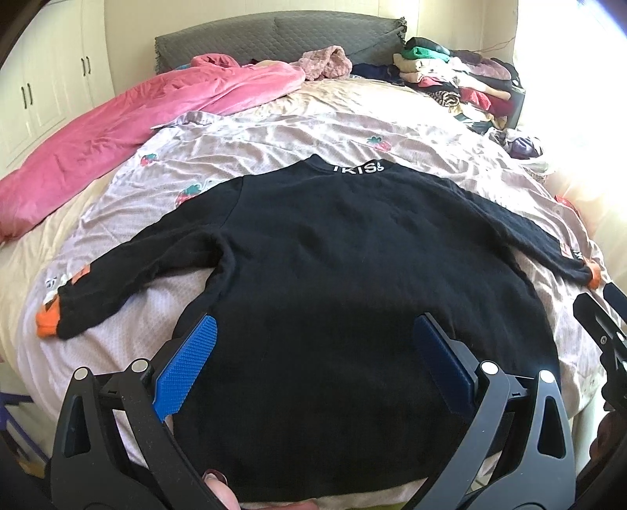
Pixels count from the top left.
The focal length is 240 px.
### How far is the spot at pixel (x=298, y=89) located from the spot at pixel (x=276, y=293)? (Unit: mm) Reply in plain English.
Looks like 1220 mm.

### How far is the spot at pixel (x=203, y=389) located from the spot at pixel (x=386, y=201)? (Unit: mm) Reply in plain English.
Looks like 329 mm.

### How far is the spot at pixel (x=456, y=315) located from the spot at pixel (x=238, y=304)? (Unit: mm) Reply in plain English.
Looks like 213 mm.

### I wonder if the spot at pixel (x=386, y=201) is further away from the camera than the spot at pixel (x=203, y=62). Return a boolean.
false

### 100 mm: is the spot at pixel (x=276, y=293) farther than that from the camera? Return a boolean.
true

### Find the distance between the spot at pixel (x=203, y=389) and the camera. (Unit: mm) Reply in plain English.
I'd estimate 162 mm.

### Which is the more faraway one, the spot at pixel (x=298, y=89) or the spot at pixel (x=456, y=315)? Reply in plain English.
I'd go with the spot at pixel (x=298, y=89).

